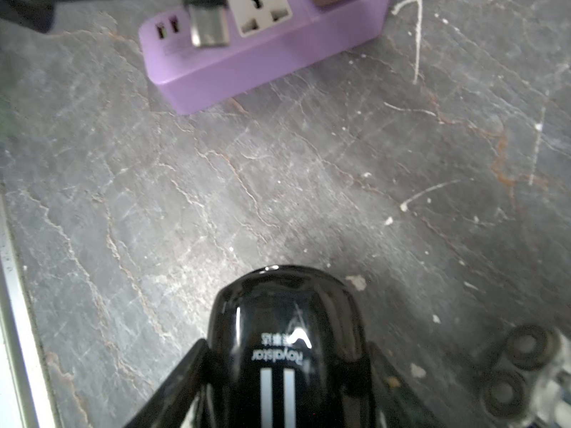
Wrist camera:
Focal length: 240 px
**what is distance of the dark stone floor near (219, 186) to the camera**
Estimated at 0.161 meters.

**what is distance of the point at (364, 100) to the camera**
Estimated at 0.161 meters.

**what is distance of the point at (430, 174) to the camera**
Estimated at 0.146 meters.

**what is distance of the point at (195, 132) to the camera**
Estimated at 0.171 meters.

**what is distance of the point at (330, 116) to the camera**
Estimated at 0.162 meters.

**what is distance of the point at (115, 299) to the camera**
Estimated at 0.154 meters.

